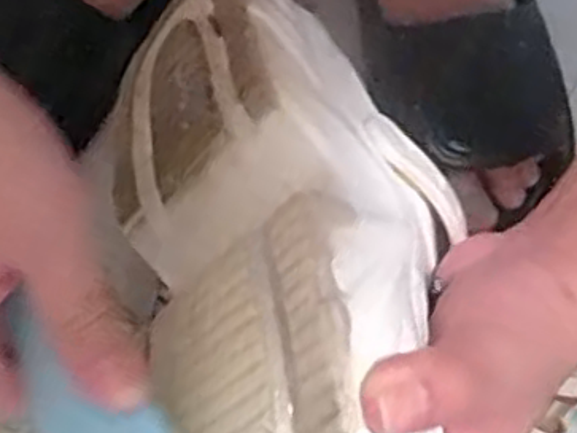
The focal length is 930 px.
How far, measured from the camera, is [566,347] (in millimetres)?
319

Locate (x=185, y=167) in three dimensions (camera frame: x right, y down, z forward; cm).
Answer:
(-3.9, -1.8, 35.3)

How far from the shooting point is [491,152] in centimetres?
58.7

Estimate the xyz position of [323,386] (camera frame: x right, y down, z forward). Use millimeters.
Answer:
(9, 47, 258)

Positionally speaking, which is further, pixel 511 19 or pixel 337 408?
pixel 511 19

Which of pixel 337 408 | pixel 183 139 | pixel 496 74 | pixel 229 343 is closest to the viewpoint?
pixel 337 408

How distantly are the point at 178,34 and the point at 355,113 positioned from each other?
0.272 feet

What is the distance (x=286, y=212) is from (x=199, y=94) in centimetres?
8.2

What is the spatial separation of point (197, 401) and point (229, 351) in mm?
20

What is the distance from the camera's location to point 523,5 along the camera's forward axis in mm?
597

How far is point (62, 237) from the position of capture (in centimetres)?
27.3

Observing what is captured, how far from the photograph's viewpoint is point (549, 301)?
32.2 cm

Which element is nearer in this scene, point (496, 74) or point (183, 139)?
point (183, 139)

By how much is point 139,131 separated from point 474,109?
0.261m

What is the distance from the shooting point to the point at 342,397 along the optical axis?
10.08 inches

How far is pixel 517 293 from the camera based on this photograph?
0.320 metres

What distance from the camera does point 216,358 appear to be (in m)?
0.294

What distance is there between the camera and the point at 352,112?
362mm

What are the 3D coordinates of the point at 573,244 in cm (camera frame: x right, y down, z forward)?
(9.5, 1.0, 33.2)

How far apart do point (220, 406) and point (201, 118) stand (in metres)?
0.113

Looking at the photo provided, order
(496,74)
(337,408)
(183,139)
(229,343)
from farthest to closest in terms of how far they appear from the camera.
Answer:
(496,74)
(183,139)
(229,343)
(337,408)

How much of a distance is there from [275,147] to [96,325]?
97 millimetres
